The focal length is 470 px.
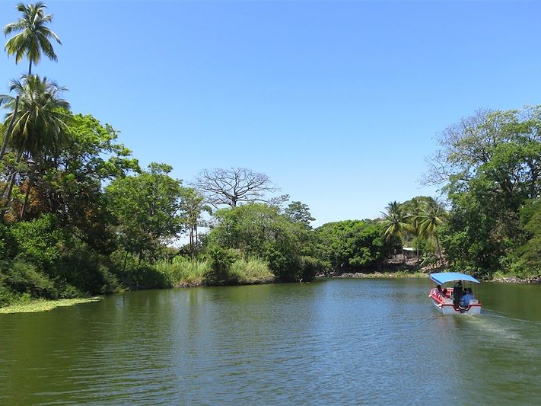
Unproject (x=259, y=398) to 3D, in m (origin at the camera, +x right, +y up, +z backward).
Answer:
(-0.23, -4.26, -10.27)

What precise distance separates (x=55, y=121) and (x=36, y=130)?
1.41 metres

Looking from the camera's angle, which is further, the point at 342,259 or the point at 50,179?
the point at 342,259

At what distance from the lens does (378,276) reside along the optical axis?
241ft

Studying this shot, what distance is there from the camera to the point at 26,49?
3204 centimetres

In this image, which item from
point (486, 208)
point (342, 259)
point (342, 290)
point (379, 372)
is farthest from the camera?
point (342, 259)

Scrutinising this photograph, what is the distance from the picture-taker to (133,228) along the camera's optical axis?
45.6m

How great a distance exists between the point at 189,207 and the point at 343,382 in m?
45.5

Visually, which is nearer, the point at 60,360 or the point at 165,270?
the point at 60,360

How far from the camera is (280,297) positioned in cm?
3477

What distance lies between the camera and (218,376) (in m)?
12.0

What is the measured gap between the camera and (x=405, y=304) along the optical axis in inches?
1145

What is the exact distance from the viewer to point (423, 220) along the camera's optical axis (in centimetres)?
7216

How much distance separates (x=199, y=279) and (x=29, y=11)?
91.7 feet

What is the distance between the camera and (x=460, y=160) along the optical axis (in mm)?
55442

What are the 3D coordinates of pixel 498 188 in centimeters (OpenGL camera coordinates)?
(2648, 168, -5535)

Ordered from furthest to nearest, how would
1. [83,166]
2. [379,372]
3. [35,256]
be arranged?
[83,166], [35,256], [379,372]

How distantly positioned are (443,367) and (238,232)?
45180 millimetres

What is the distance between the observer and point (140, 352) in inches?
579

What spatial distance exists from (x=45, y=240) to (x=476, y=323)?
26426 millimetres

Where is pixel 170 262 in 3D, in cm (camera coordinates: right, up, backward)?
(-1037, -613, -4828)

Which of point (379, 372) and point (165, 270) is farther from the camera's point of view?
point (165, 270)

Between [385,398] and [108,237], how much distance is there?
106 feet
